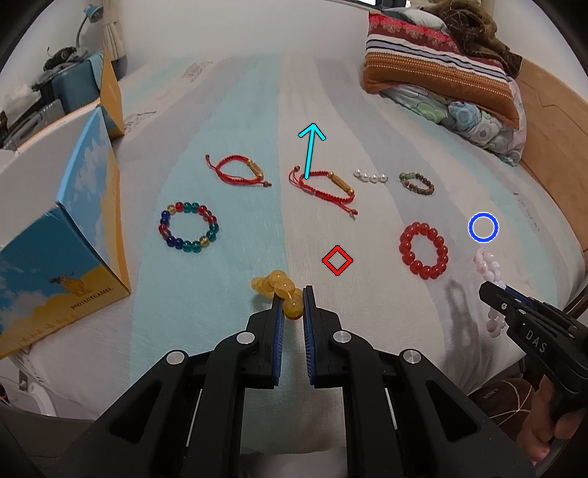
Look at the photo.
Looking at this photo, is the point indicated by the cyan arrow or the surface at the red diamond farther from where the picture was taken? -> the point indicated by the cyan arrow
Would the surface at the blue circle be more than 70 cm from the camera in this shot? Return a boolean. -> false
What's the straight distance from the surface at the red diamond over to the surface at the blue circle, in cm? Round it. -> approx. 30 cm
